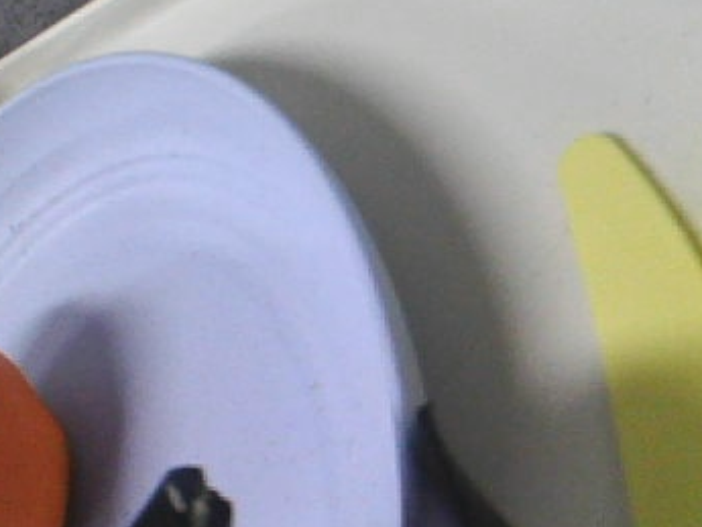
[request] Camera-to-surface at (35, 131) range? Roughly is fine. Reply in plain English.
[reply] The surface at (35, 131) appears at a camera distance of 25 cm.
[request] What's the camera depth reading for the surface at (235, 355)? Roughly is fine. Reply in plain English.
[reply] From where the picture was taken, the surface at (235, 355) is about 21 cm away.
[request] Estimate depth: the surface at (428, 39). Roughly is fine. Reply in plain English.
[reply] Looking through the camera, the surface at (428, 39) is about 21 cm away.
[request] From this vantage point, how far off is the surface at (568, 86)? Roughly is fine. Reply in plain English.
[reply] The surface at (568, 86) sits 18 cm from the camera.
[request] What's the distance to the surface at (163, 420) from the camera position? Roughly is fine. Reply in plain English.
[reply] In this image, the depth of the surface at (163, 420) is roughly 22 cm.
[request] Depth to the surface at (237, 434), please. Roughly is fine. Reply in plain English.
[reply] The surface at (237, 434) lies at roughly 21 cm from the camera.
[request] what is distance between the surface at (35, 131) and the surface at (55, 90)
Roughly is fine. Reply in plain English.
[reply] A string stretched from the surface at (35, 131) to the surface at (55, 90) would measure 2 cm.
